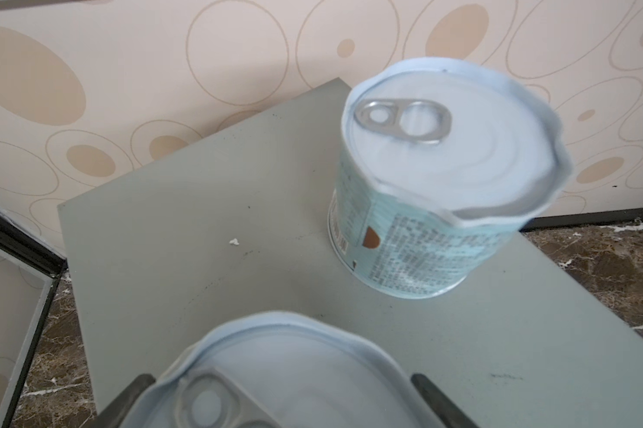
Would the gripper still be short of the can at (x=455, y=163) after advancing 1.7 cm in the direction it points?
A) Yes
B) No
A) Yes
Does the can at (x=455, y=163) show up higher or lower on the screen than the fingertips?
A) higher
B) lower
A) higher
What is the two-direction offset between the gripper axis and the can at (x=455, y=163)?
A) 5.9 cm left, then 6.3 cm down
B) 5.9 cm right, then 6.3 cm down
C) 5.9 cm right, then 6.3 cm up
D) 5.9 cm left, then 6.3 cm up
C) 5.9 cm right, then 6.3 cm up
